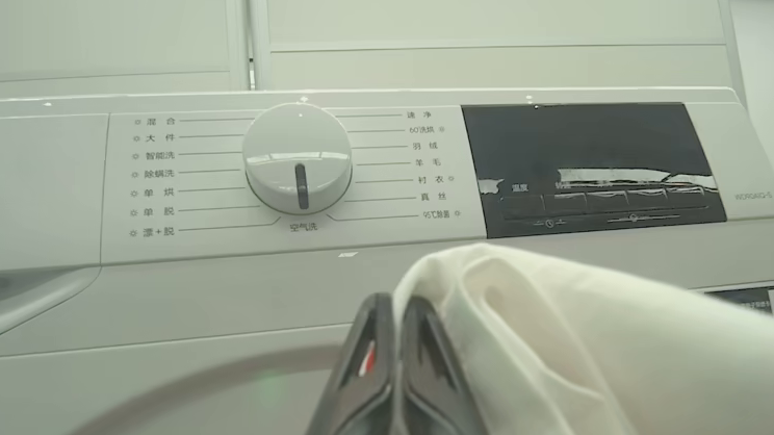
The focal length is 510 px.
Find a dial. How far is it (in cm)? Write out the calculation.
Pixel: (295, 143)
Opposite edges: (243, 158), (351, 158)
Apparent span = 351 − 243 = 108 px
Actual span ≈ 5.0 cm
Depth = focal length × actual span ÷ apparent span = 510 × 5.0 ÷ 108 = 23.6 cm
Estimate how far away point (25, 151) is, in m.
0.240
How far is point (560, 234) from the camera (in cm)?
27.0
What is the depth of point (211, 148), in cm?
24.7
